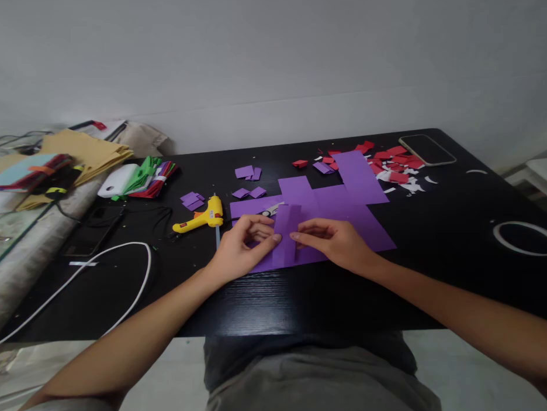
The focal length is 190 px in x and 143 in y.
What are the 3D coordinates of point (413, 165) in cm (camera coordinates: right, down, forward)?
(34.6, -13.2, 46.7)

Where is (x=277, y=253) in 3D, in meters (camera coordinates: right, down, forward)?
(0.006, 0.103, 0.298)

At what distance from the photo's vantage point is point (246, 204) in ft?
1.444

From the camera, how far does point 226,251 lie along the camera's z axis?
265mm

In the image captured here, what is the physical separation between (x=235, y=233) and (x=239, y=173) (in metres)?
0.283

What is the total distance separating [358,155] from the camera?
48.6 cm

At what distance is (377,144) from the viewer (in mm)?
529

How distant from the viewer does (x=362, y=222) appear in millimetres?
383

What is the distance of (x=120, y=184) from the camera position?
491mm

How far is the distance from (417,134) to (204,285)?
700 mm

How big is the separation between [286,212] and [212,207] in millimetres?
208

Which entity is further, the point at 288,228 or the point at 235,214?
the point at 235,214

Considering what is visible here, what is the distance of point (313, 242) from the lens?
27.7 centimetres

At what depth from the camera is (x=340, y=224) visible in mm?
286

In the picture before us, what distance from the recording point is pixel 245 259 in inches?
10.29

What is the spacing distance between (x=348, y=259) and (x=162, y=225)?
0.414 meters

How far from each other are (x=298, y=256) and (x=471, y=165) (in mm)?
498

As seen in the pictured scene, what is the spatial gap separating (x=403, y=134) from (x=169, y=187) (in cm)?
69.4

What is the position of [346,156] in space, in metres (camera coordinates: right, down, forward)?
(0.192, -0.170, 0.492)
